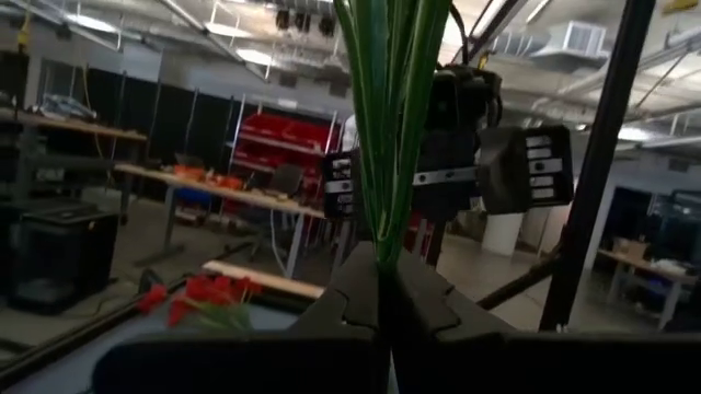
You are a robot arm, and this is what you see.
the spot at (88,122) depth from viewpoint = 143 in
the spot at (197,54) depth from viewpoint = 180 in
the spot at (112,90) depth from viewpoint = 171 in
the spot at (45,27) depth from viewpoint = 171 in
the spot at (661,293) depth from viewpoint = 166 in
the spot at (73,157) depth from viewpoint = 127 in
